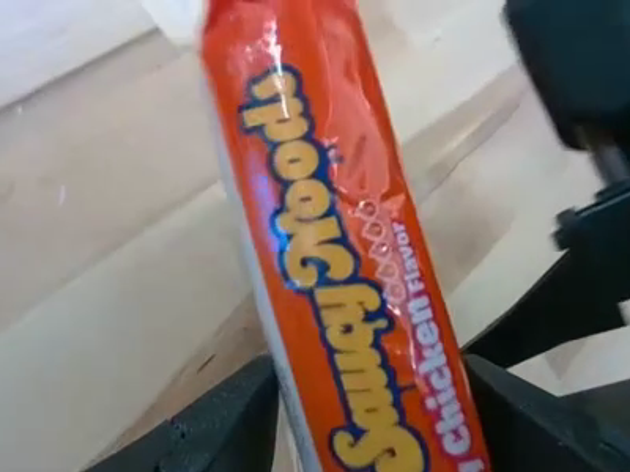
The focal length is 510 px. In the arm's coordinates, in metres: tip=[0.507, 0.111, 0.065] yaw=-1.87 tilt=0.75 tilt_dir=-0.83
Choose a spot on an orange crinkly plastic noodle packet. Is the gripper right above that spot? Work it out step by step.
Orange crinkly plastic noodle packet: at (342, 299)
Where the gripper would land: (269, 396)
Error right in the picture ≈ -0.022 m (measured parallel to the ground, though from here the point appears right of the landing spot)
Error up in the picture ≈ 0.008 m
Picture right, in the arm's axes = (cos(yaw), sin(yaw)) = (cos(-1.87), sin(-1.87)) = (-0.295, -0.956)
Picture up, in the arm's axes = (-sin(yaw), cos(yaw)) = (0.956, -0.295)
Move = error right * picture right + error up * picture up = -0.022 * (-0.295, -0.956) + 0.008 * (0.956, -0.295) = (0.014, 0.019) m
Goal = tip + move = (0.507, 0.111) + (0.014, 0.019) = (0.521, 0.130) m
Length of the move = sqrt(0.014^2 + 0.019^2) = 0.024 m
Lined up (within 0.02 m)? 0.024 >= 0.02, so no
